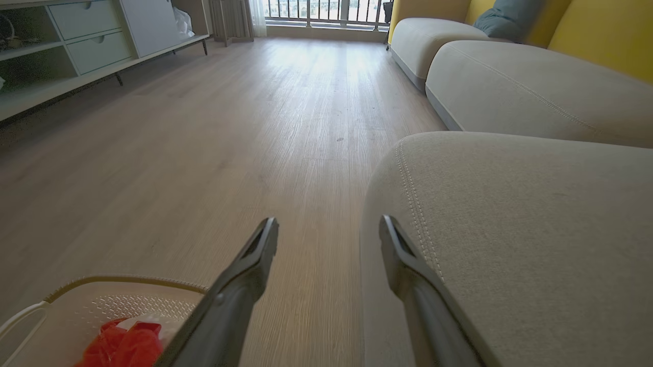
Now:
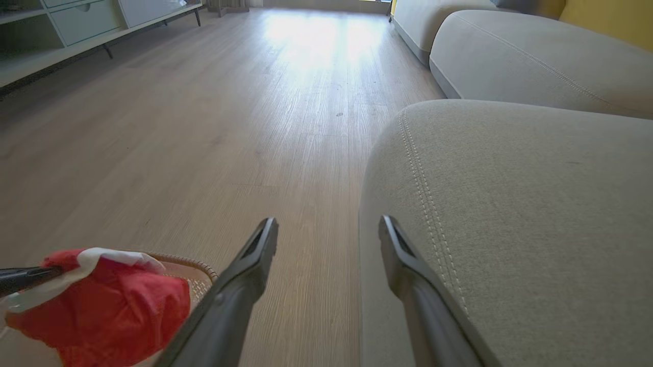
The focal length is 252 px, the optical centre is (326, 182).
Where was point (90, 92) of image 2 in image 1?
[100, 118]
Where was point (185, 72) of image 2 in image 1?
[192, 99]
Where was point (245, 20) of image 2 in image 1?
[250, 49]
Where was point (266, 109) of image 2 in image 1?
[269, 134]
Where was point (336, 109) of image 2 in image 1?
[337, 134]
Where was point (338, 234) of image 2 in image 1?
[340, 258]
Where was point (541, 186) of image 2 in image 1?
[527, 217]
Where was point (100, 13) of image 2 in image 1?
[113, 44]
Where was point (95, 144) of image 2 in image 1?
[103, 169]
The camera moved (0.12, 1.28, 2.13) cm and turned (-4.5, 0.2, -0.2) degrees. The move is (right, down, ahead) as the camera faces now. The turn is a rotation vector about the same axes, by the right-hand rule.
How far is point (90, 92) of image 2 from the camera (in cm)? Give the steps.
Match in image 1: (100, 118)
Lens distortion: too large to triangulate
Estimated depth ≈ 108.9 cm
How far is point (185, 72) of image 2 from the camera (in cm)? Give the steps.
Match in image 1: (192, 99)
Lens distortion: small
With the camera's turn undone = (192, 99) rotated by (4.5, -0.2, 0.2) degrees = (187, 76)
Shift in y = 76 - 72 = 4 px, too small to triangulate
Estimated depth ≈ 127.3 cm
